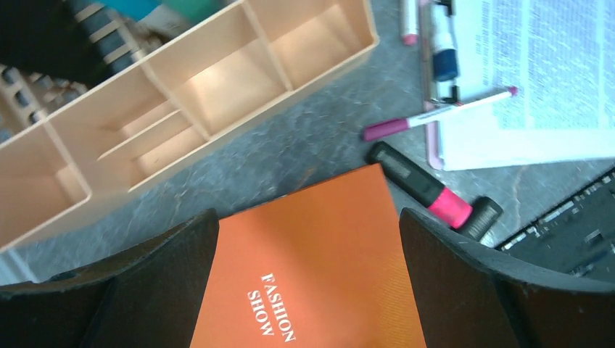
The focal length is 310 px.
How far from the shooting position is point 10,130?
29.0 centimetres

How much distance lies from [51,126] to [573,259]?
46.1 centimetres

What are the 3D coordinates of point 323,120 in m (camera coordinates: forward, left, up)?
(0.301, -0.011, 0.052)

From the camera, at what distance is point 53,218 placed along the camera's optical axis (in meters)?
0.222

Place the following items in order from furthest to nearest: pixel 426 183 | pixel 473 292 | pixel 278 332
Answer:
pixel 426 183 > pixel 278 332 > pixel 473 292

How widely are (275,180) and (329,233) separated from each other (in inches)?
3.13

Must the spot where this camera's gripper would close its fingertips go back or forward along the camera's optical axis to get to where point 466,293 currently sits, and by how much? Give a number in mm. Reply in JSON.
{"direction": "back", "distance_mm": 65}

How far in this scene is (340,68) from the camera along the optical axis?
0.876 ft

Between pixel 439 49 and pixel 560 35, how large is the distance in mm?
122

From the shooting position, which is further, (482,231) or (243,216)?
(482,231)

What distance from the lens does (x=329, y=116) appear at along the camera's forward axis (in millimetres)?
301

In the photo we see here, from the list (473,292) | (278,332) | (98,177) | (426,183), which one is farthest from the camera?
(426,183)

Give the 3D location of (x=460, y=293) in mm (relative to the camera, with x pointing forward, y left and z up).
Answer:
(88, -42, -33)

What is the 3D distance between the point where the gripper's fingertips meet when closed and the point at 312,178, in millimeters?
155

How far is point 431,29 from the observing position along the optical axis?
285 millimetres

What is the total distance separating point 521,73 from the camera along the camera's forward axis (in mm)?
293

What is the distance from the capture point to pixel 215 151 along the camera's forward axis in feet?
0.989

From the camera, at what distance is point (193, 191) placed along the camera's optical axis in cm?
30.5

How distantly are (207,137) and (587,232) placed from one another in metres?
0.369

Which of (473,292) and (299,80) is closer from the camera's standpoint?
(473,292)

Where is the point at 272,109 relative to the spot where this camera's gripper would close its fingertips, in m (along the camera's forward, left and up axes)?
(0.121, 0.033, 0.075)

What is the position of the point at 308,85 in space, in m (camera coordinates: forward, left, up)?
(0.262, 0.003, 0.075)

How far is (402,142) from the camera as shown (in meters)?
0.301

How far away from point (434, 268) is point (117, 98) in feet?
0.829

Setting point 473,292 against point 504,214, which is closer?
point 473,292

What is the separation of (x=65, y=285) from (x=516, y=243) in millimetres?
349

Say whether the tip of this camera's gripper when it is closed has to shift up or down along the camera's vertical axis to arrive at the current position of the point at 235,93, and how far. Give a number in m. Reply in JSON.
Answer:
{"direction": "up", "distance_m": 0.090}
